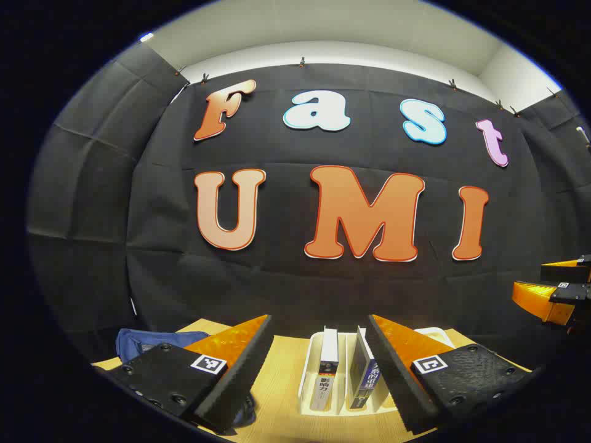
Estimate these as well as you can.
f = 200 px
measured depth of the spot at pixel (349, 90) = 61 cm
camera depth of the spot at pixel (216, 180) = 71 cm
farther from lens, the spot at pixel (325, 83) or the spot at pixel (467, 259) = the spot at pixel (325, 83)
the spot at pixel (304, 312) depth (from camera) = 68 cm
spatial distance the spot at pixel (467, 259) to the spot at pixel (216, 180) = 102 cm
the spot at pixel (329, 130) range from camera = 63 cm
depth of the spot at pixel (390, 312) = 62 cm
